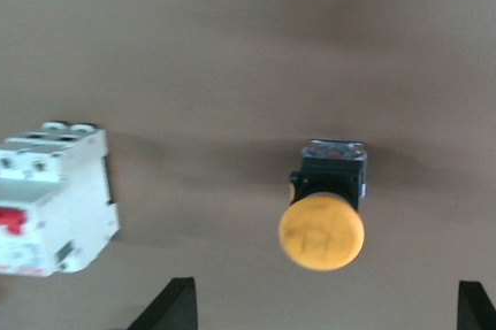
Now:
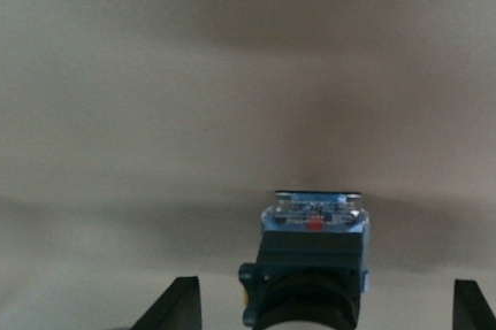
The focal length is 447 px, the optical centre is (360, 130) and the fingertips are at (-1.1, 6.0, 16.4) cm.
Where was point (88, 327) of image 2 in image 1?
[185, 230]
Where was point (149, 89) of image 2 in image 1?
[234, 70]
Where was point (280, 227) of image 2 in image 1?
[313, 156]
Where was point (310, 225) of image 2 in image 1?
[331, 156]
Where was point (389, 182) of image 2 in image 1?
[382, 136]
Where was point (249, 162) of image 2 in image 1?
[294, 120]
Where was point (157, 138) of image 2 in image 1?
[237, 102]
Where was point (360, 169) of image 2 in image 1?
[363, 127]
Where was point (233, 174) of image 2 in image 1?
[284, 128]
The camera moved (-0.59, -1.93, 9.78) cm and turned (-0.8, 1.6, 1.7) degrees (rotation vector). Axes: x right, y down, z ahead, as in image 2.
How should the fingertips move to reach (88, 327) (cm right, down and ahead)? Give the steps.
In image 1: (185, 230)
Lens distortion: small
Corrected for the turn = (185, 230) rotated by (0.8, -1.6, -1.7) degrees = (174, 230)
Shift in y = 230 - 327 = -97 px
Pixels from centre = 230 - 130 = 100 px
Depth = (focal length * move down - pixels from centre * move ahead) / shift = (447 * (-1.93) - 100 * 9.78) / (-97) = (-862.71 - 978) / (-97) = -1840.71 / (-97) = 19.0 cm
Right of the camera ≈ -11.8 cm
Down from the camera ≈ 8.5 cm
Offset = (right, down, depth) - fingertips = (-11.8, 8.5, 19.0) - (-1.1, 6.0, 16.4) = (-10.7, 2.5, 2.6) cm
Would closing now pinch that exact spot? no
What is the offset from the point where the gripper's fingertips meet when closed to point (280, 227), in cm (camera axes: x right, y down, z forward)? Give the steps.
In image 1: (313, 156)
Lens distortion: small
Corrected for the turn = (313, 156) rotated by (0.8, -1.6, -1.7) degrees = (301, 151)
Shift in y = 151 - 227 = -76 px
Pixels from centre = 151 - 130 = 21 px
Depth = (focal length * move down - pixels from centre * move ahead) / shift = (447 * (-1.93) - 21 * 9.78) / (-76) = (-862.71 - 205.38) / (-76) = -1068.09 / (-76) = 14.1 cm
Right of the camera = (x - centre x) * depth / focal length = (280 - 360) * 14.1 / 447 = -2.5 cm
Down from the camera = (y - centre y) * depth / focal length = (227 - 130) * 14.1 / 447 = 3.1 cm
Offset = (right, down, depth) - fingertips = (-2.5, 3.1, 14.1) - (-1.1, 6.0, 16.4) = (-1.4, -2.9, -2.3) cm
Would closing now pinch that exact spot? no
